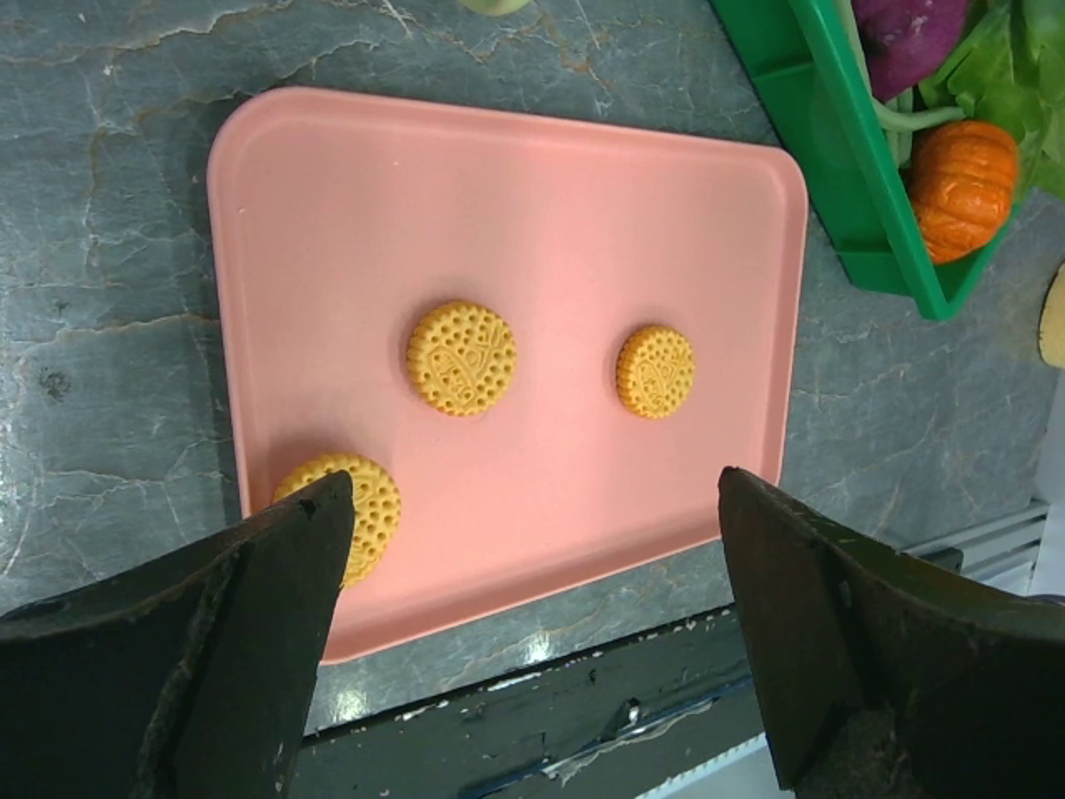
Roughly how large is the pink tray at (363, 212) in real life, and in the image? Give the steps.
Real size ~ 22.3 cm
Edges: (463, 622), (516, 115)
Size in pixels = sqrt((516 - 463)**2 + (622 - 115)**2) = 510 px
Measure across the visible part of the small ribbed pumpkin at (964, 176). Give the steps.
Real size ~ 6.9 cm
Edges: (948, 124), (985, 243)
Size in pixels = sqrt((985 - 948)**2 + (243 - 124)**2) = 125 px
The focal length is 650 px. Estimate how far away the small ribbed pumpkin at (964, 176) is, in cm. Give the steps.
Distance = focal length * real size / size in pixels = 650 * 6.9 / 125 = 35.9 cm
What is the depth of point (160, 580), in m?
0.086
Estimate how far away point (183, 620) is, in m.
0.080
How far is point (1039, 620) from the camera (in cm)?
6.2
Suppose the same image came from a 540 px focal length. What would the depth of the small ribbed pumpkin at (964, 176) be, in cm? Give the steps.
Distance = focal length * real size / size in pixels = 540 * 6.9 / 125 = 29.8 cm
